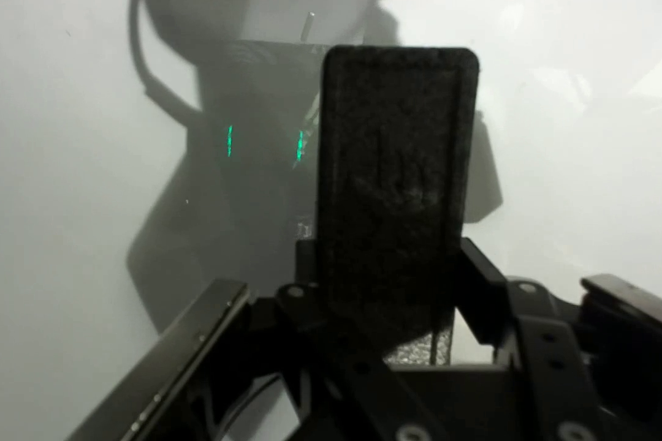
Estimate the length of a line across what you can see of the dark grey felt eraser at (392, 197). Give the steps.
Physical size ≈ 4.9 cm
Edge pixels: (318, 191), (464, 203)
Apparent size = √((464 - 318)² + (203 - 191)²) = 146 px
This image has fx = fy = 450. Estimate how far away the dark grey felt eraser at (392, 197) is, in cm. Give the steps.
Depth = focal length × physical size / apparent size = 450 × 4.9 / 146 = 15.1 cm
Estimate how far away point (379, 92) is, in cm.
14.6
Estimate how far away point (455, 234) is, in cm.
15.5
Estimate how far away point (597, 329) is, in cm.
11.5
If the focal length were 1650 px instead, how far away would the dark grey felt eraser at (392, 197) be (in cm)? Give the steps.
Depth = focal length × physical size / apparent size = 1650 × 4.9 / 146 = 55.4 cm
